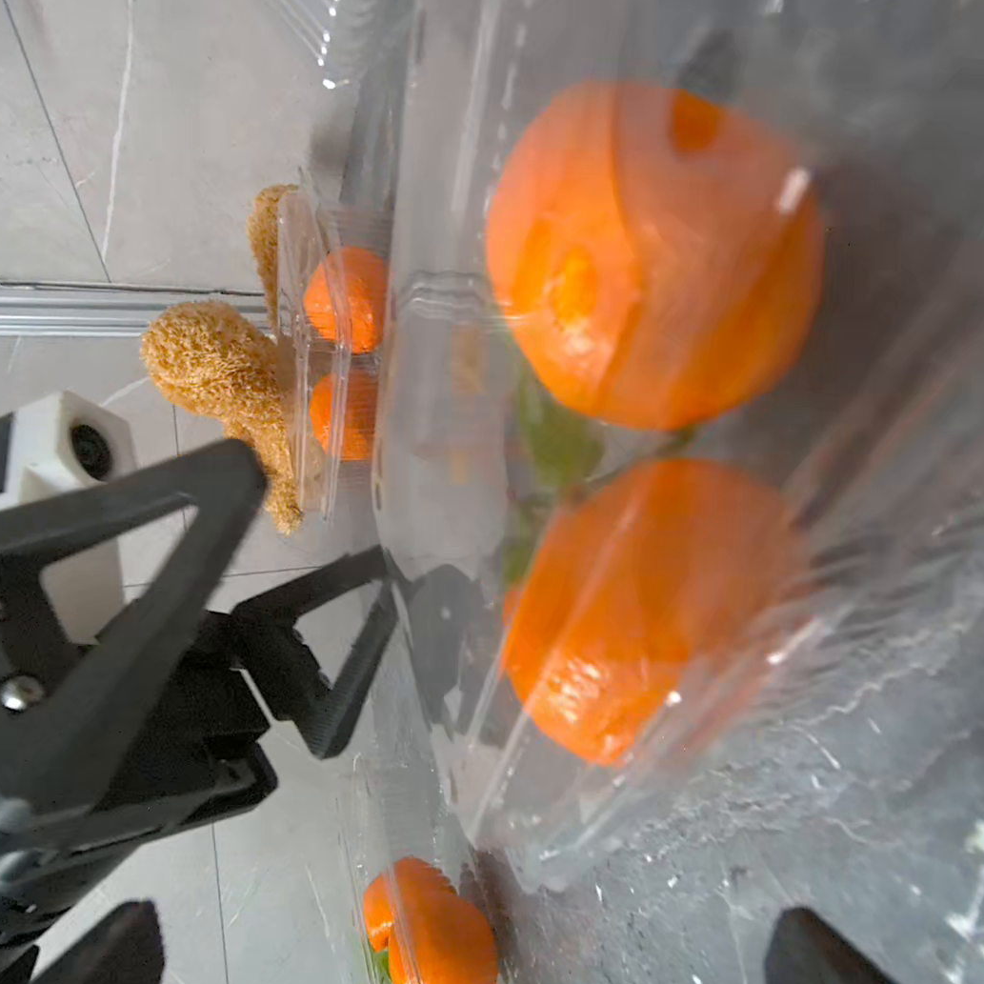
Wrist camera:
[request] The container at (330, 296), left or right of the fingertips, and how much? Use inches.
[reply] left 3.3
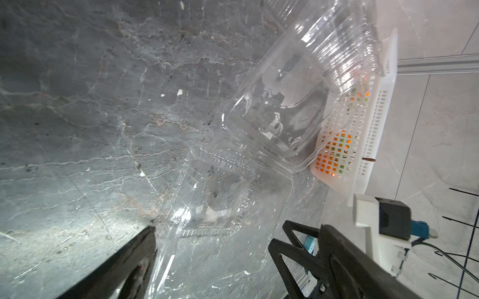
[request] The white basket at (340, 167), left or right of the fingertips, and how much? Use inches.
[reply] right 8.7
